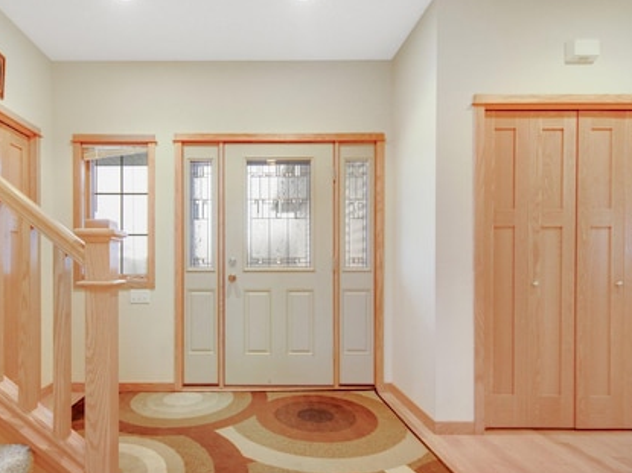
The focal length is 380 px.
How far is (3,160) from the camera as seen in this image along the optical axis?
2.36 m

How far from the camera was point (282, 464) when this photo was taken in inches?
77.1

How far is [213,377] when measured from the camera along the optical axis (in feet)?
9.96

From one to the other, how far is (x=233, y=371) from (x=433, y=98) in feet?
8.23

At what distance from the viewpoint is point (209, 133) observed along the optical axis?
311 centimetres

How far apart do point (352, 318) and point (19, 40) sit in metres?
3.34

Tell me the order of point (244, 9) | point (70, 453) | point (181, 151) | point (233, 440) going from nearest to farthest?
point (70, 453)
point (233, 440)
point (244, 9)
point (181, 151)

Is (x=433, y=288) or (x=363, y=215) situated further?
(x=363, y=215)

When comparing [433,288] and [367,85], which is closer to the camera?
[433,288]

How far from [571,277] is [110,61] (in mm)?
3740

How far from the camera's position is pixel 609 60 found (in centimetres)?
282

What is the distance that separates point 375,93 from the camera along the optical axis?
3.37m

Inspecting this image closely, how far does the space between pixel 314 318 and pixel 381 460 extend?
4.27ft

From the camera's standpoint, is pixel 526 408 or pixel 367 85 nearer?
pixel 526 408

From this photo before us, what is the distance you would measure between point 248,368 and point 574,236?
2470 mm

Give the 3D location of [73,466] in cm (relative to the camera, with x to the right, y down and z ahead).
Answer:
(-85, 81, 116)

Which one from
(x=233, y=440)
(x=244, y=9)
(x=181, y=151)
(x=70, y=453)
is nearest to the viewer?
(x=70, y=453)

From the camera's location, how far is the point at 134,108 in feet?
9.88

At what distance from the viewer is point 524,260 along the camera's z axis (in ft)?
8.72

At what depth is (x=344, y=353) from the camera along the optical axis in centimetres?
324

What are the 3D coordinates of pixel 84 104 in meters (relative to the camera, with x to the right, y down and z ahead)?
(-1.95, -1.11, 2.95)

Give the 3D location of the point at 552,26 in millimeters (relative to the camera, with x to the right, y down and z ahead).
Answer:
(1427, -1303, 2757)

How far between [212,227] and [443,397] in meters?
2.10
